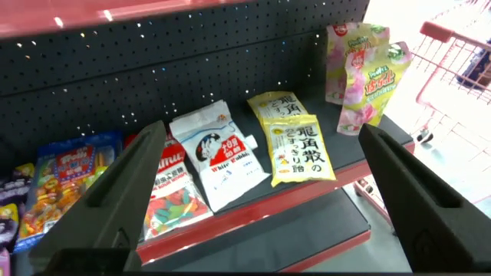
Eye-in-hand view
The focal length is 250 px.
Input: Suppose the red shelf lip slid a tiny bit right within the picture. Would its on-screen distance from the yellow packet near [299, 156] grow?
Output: No
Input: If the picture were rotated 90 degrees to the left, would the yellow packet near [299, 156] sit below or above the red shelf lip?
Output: Above
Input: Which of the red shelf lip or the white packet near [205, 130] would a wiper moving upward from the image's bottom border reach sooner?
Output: The red shelf lip
